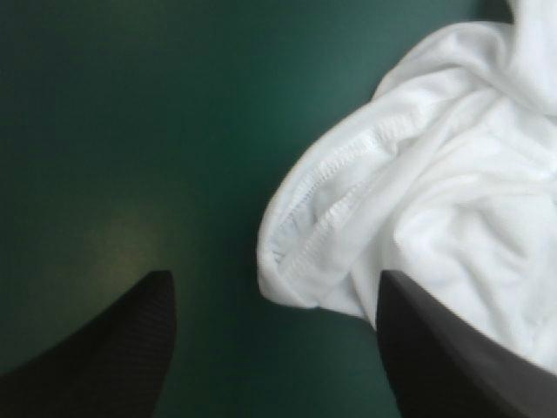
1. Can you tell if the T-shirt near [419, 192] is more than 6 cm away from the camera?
yep
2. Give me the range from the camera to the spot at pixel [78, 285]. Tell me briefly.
Roughly 18.5 cm.
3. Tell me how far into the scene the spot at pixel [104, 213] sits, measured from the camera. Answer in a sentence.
It's roughly 18.2 cm from the lens.
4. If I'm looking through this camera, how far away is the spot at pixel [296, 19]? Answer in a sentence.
It's roughly 17.2 cm from the lens.
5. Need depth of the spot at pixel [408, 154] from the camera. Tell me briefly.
16.1 cm, roughly.
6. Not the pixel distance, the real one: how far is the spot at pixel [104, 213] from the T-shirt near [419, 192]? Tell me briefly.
Looks like 12.7 cm.
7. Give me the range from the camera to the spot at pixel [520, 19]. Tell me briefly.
Depth: 15.3 cm.
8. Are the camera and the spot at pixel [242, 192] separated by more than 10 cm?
yep
